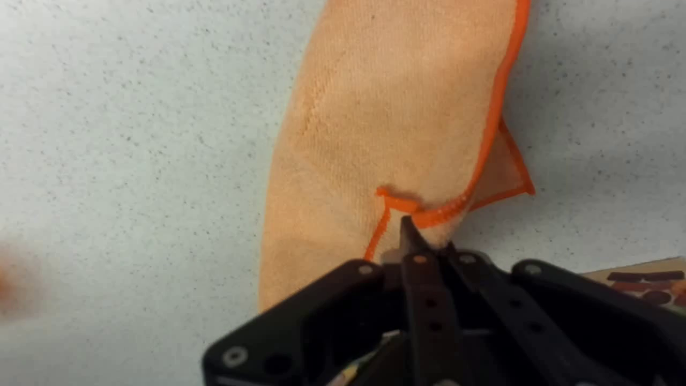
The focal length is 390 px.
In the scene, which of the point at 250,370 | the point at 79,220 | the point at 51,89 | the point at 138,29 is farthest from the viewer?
the point at 79,220

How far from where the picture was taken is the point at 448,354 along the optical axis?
0.257 ft

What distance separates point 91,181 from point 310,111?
6.74 inches

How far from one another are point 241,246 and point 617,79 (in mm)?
275

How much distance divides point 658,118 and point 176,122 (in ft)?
1.004

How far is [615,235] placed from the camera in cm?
28.6

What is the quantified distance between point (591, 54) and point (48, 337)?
48.9cm

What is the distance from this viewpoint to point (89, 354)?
1.225 ft

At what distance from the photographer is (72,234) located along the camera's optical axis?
307 mm

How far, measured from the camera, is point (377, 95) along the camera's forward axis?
9.38 inches

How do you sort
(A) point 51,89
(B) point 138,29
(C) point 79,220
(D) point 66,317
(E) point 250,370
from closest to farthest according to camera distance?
(E) point 250,370
(B) point 138,29
(A) point 51,89
(C) point 79,220
(D) point 66,317

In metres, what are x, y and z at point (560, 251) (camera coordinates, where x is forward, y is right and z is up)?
(0.294, 0.161, -0.043)

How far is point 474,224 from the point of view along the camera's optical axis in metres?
0.287

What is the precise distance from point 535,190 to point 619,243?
82 millimetres

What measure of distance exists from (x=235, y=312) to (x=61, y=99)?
204 mm

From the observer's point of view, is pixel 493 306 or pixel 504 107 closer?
pixel 493 306

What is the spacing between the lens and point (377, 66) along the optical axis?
0.232m

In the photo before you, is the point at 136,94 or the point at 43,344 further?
the point at 43,344

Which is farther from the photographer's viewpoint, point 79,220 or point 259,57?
point 79,220

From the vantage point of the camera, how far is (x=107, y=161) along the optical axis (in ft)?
0.904

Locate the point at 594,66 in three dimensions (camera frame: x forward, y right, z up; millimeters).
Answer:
(231, 147, 75)

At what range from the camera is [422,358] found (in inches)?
3.02

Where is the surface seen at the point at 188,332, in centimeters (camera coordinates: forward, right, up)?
(35.2, -14.0, -12.4)
